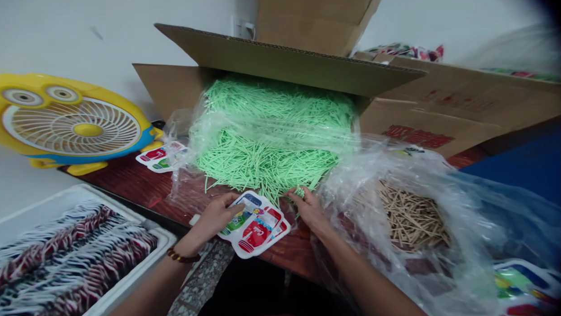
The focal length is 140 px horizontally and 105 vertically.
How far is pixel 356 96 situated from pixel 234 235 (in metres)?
0.636

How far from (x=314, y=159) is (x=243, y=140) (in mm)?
243

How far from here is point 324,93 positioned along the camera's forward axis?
0.507 meters

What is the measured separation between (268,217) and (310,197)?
0.393 feet

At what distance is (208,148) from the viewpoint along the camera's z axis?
17.17 inches

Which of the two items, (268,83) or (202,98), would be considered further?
(268,83)

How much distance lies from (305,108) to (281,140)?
0.169 m

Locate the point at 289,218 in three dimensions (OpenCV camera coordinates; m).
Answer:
(0.022, 0.205, 0.364)

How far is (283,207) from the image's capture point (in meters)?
0.384

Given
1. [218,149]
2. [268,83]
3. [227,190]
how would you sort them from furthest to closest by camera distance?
[268,83], [218,149], [227,190]

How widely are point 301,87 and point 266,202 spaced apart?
1.652 ft

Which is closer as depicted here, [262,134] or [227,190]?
[227,190]

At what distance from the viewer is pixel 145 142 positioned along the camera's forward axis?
0.408m

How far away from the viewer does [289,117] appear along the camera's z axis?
466mm

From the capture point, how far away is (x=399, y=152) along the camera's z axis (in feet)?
1.773

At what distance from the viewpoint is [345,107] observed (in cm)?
50.4

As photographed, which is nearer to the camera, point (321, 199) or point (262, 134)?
point (321, 199)

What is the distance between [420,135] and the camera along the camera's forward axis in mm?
603

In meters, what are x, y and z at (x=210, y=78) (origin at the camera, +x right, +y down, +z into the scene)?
(-0.213, -0.320, 0.413)

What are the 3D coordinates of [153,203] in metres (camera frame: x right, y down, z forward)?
(-0.322, 0.154, 0.333)

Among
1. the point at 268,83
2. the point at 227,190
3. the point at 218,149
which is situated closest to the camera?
the point at 227,190

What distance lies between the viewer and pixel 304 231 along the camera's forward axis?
1.147ft

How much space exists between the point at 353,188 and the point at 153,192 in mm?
531
